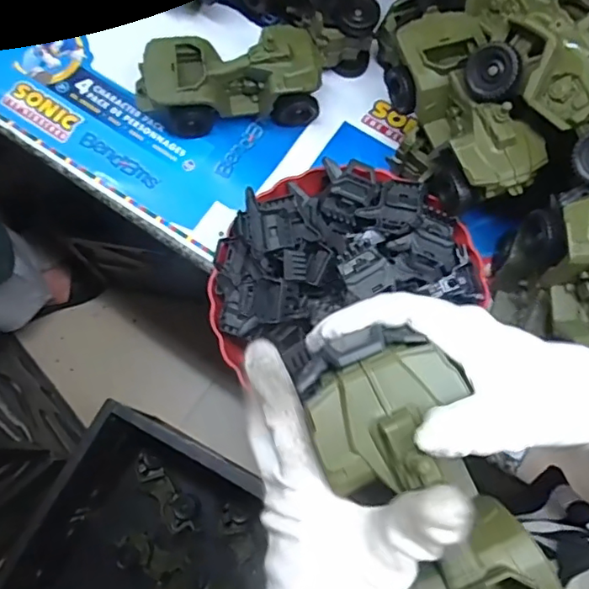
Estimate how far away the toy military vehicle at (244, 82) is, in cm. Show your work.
Edge pixels: (135, 90), (323, 70)
Actual size: about 19.7 cm
Apparent size = sqrt((323 - 135)^2 + (90 - 70)^2) = 189 px
Focal length: about 560 px
Distance = focal length * actual size / apparent size = 560 * 19.7 / 189 = 58.4 cm
